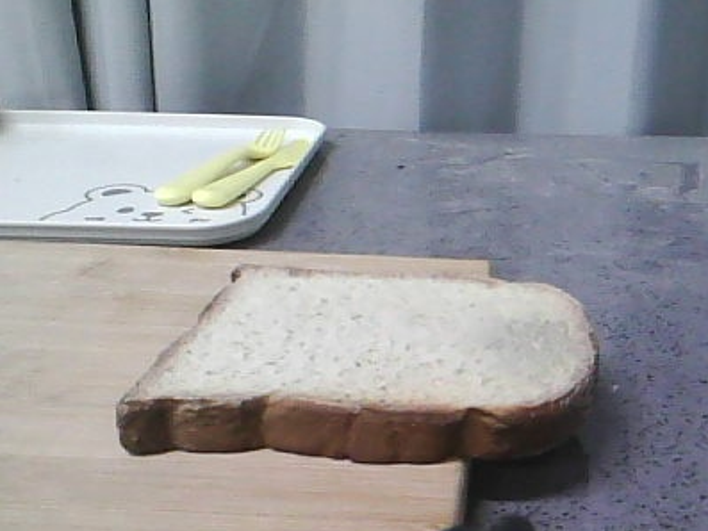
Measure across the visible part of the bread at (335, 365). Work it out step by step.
Actual size ≈ 13.8 cm
Opposite edges: (157, 359), (596, 376)
Size in pixels = √((596 − 157)² + (376 − 359)²) = 439 px
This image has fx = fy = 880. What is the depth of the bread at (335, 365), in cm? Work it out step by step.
Depth = focal length × actual size ÷ size in pixels = 880 × 13.8 ÷ 439 = 27.7 cm
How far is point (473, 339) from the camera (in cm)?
29.5
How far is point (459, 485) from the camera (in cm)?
24.9
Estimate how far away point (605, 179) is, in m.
0.604
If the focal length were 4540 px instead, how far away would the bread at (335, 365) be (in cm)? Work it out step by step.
Depth = focal length × actual size ÷ size in pixels = 4540 × 13.8 ÷ 439 = 142.7 cm
